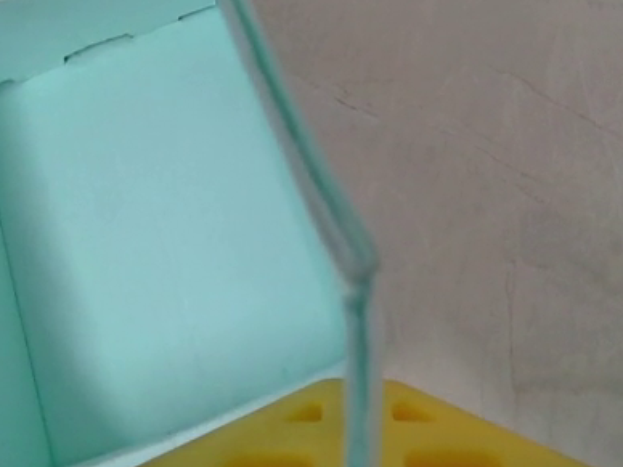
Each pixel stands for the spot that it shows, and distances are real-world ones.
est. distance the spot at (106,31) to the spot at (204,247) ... 8.9cm.
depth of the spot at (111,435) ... 20.4cm.
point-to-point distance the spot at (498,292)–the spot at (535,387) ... 3.2cm.
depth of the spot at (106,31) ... 22.9cm.
